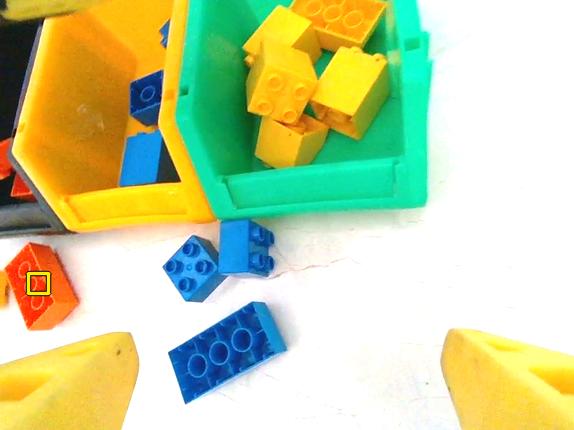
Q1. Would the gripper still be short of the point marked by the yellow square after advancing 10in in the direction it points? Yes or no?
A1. No.

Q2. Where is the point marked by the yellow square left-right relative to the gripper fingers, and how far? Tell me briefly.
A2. Best guess: 7.5in to the left.

